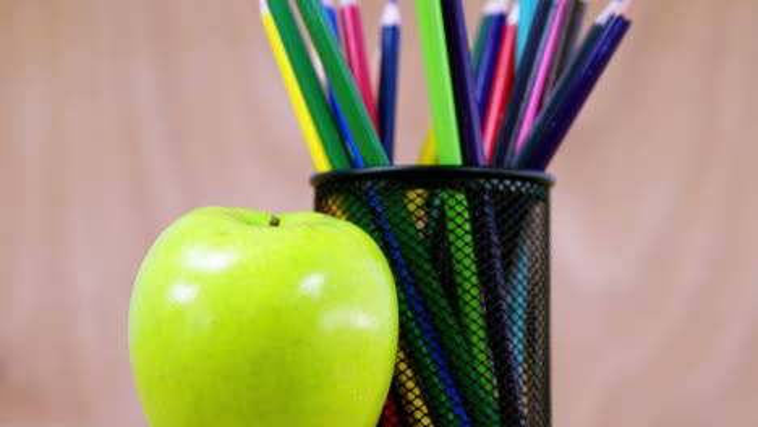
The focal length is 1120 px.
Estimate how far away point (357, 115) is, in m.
0.402
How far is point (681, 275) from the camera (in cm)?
52.6
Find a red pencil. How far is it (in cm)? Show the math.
Position in the image: (501, 84)
Endpoints: (486, 164), (517, 4)
Size in the image = sqrt((517 - 486)^2 + (164 - 4)^2) = 163 px
Actual size: about 6.4 cm
Depth = focal length * actual size / size in the image = 1120 * 6.4 / 163 = 44.0 cm
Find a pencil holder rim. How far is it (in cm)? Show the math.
Position in the image: (434, 173)
Endpoints: (311, 177), (554, 180)
Size in the image = sqrt((554 - 311)^2 + (180 - 177)^2) = 243 px
Actual size: about 9.0 cm
Depth = focal length * actual size / size in the image = 1120 * 9.0 / 243 = 41.5 cm
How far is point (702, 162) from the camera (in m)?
0.532
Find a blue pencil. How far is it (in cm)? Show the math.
Position in the image: (570, 101)
Endpoints: (525, 167), (625, 18)
Size in the image = sqrt((625 - 525)^2 + (167 - 18)^2) = 179 px
Actual size: about 6.6 cm
Depth = focal length * actual size / size in the image = 1120 * 6.6 / 179 = 41.3 cm
